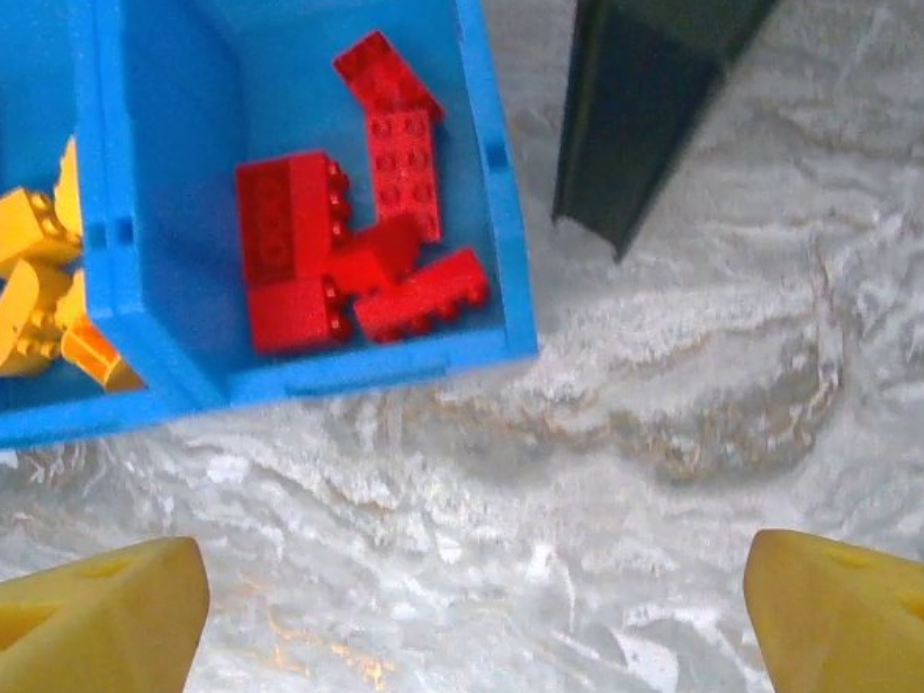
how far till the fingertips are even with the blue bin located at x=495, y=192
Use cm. 14.6 centimetres
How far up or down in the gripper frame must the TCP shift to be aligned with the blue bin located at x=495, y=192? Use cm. Up 2.5 centimetres
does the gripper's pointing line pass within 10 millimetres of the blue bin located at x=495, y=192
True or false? False
